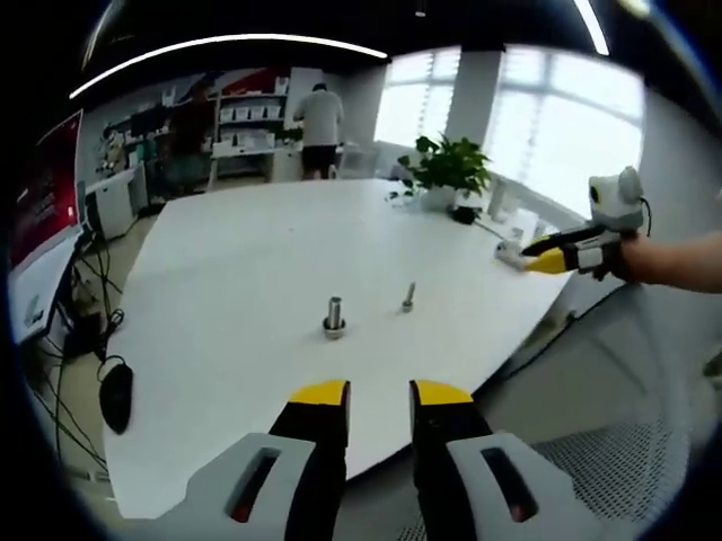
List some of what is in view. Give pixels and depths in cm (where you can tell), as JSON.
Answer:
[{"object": "thick stud", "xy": [334, 317], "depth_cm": 33.8}, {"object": "grey mesh chair", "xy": [632, 473]}, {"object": "thin stud", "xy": [408, 298], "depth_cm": 43.0}, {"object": "white table", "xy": [226, 259], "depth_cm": 46.8}, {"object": "black mouse", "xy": [115, 395]}, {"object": "potted plant", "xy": [446, 169], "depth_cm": 89.4}]

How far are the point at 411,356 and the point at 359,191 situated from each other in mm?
929

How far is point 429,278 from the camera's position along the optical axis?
539 mm

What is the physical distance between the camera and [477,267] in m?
0.631

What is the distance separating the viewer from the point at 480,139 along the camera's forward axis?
226.3cm

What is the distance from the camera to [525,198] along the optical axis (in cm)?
208.3

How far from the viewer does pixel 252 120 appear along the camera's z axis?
3.551 metres

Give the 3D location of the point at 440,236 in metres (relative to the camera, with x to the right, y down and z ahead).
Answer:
(0.212, -0.131, 0.776)

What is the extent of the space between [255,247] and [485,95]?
9.703 ft

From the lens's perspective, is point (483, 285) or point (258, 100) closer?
point (483, 285)

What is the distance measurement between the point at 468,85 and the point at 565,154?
1.458 metres

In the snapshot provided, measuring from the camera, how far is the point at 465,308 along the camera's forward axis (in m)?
0.468

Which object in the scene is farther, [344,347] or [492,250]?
[492,250]

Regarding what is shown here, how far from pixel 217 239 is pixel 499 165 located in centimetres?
273.6

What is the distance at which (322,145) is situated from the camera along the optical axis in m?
2.387

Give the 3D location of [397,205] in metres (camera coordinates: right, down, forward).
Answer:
(0.087, -0.295, 0.984)

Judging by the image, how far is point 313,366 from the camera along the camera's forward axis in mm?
304

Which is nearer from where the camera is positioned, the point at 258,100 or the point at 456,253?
the point at 456,253
